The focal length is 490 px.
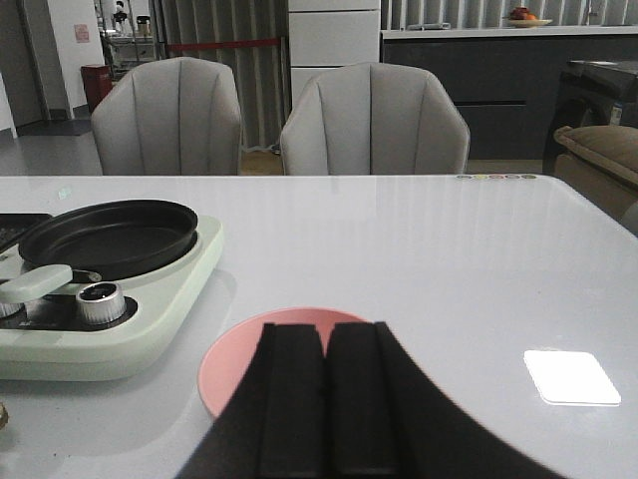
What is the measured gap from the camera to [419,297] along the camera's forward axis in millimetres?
513

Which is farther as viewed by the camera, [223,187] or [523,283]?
[223,187]

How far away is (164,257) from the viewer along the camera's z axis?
0.458 meters

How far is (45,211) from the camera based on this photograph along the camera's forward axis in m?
0.781

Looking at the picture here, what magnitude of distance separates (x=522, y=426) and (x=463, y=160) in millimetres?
939

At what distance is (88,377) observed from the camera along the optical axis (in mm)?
367

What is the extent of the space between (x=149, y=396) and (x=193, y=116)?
133.8cm

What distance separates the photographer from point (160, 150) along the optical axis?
1.643m

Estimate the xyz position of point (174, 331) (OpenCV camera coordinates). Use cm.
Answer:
(-11.6, 8.5, 40.4)

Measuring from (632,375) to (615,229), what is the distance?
33.7 centimetres

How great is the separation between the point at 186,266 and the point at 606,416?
359 mm

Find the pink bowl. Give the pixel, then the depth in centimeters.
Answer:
(234,364), 35.4 centimeters

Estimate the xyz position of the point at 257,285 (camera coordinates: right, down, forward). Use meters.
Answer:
(-0.065, 0.064, 0.545)

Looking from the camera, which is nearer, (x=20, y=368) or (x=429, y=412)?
(x=429, y=412)

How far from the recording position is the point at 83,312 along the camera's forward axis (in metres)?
0.371

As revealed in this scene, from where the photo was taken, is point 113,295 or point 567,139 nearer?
point 113,295

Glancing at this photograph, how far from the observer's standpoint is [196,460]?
7.3 cm

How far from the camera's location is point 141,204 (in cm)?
56.8
